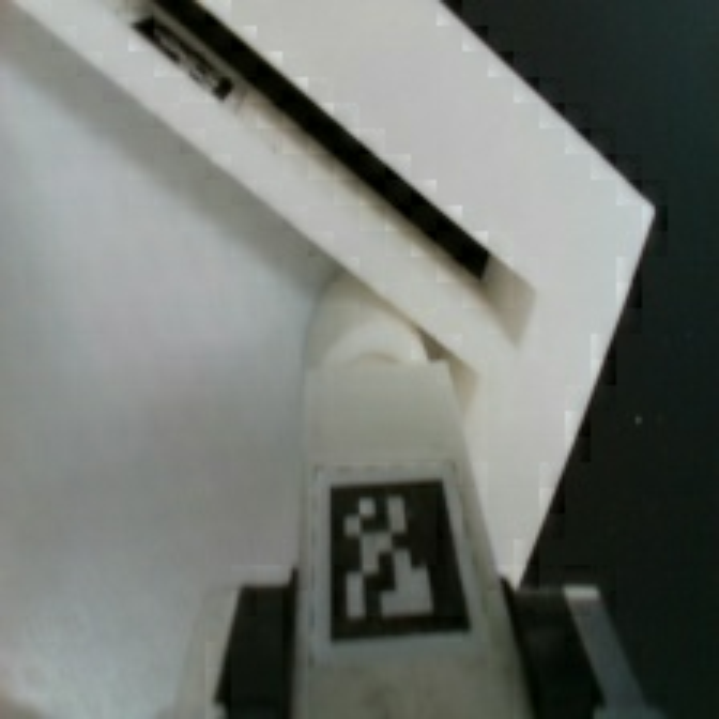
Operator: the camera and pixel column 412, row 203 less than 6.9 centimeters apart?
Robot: No
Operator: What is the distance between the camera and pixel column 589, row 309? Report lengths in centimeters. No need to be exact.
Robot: 12 centimeters
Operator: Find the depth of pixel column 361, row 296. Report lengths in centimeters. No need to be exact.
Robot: 10 centimeters
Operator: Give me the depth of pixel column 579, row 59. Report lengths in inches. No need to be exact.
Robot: 5 inches
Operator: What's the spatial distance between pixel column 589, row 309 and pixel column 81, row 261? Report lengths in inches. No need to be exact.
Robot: 5 inches
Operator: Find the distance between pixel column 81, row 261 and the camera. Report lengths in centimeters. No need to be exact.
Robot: 13 centimeters
